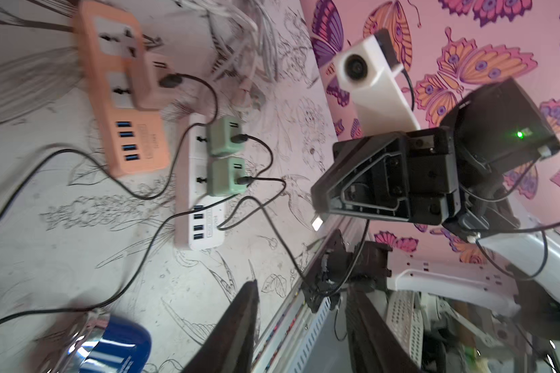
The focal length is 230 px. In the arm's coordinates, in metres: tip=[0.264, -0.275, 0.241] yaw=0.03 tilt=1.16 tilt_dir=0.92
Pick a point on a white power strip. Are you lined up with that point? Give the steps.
White power strip: at (199, 235)
Where the gripper would land if lowered straight down: (109, 269)
Gap right in the picture ≈ 0.071 m
Gap up in the picture ≈ 0.033 m
Picture right, in the arm's axes = (cos(yaw), sin(yaw)) = (cos(0.03), sin(0.03)) = (1.000, 0.030)
Picture up, in the arm's axes = (-sin(yaw), cos(yaw)) = (-0.030, 1.000)
Move = gap right × picture right + gap up × picture up = 0.071 × (1.000, 0.030) + 0.033 × (-0.030, 1.000) = (0.070, 0.035) m
Target = tip + move = (0.264, -0.275) + (0.070, 0.035) = (0.334, -0.240) m
Length of the move = √(0.070² + 0.035²) = 0.078 m
Lined up (within 0.02 m)? 0.078 ≥ 0.02, so no
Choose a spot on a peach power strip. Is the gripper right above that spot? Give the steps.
Peach power strip: at (107, 27)
Where the gripper would land if lowered straight down: (109, 269)
Gap right in the picture ≈ -0.058 m
Gap up in the picture ≈ 0.212 m
Picture right, in the arm's axes = (cos(yaw), sin(yaw)) = (cos(0.03), sin(0.03)) = (1.000, 0.030)
Picture up, in the arm's axes = (-sin(yaw), cos(yaw)) = (-0.030, 1.000)
Move = gap right × picture right + gap up × picture up = -0.058 × (1.000, 0.030) + 0.212 × (-0.030, 1.000) = (-0.064, 0.210) m
Target = tip + move = (0.264, -0.275) + (-0.064, 0.210) = (0.200, -0.065) m
Length of the move = √((-0.064)² + 0.210²) = 0.220 m
Lined up (within 0.02 m)? 0.220 ≥ 0.02, so no
